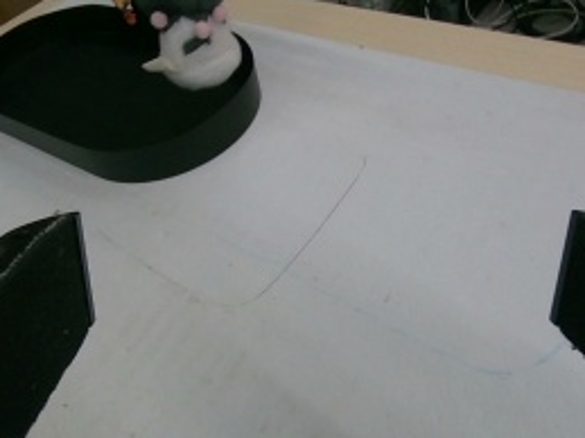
Q: How far back from the lens is the spot at pixel (95, 34)? Answer in cm. Format: JSON
A: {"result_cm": 47.7}
Q: The spot at pixel (443, 276) — depth? Answer in cm. Format: JSON
A: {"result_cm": 24.7}
Q: Which is farther out, the spot at pixel (317, 159) or the spot at pixel (168, 89)? Format: JSON
A: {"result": "spot at pixel (168, 89)"}
Q: Say the depth of the spot at pixel (491, 107). Answer in cm. Format: JSON
A: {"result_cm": 32.2}
Q: Find out if the spot at pixel (299, 95) is farther than 70 centimetres from the camera
Format: JSON
A: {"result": false}
Q: If I drew a straight line from the spot at pixel (317, 159) to the spot at pixel (443, 276), how long would it be? Answer in cm. Format: JSON
A: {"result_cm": 11.3}
Q: The spot at pixel (272, 30) — depth? Answer in cm. Format: JSON
A: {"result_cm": 43.6}
